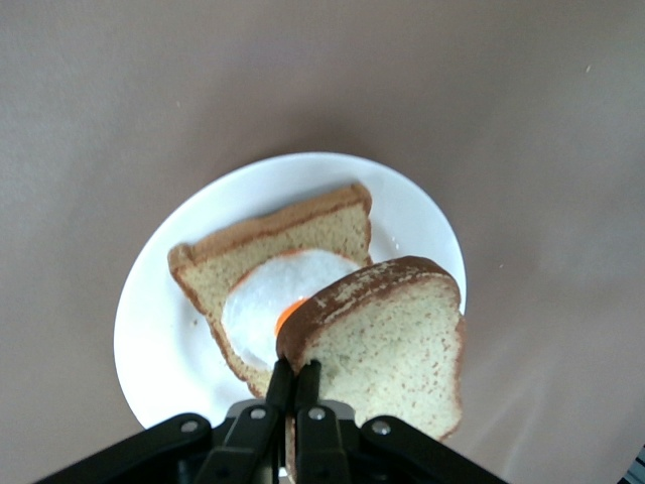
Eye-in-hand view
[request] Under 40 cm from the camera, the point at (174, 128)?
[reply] yep
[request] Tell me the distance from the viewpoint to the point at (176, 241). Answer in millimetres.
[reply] about 204 mm
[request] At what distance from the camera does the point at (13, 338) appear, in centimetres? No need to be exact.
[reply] about 22 cm
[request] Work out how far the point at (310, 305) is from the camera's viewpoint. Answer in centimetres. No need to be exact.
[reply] about 16 cm
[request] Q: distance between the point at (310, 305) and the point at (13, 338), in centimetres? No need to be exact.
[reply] about 19 cm
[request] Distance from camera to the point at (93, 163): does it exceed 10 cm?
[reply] yep
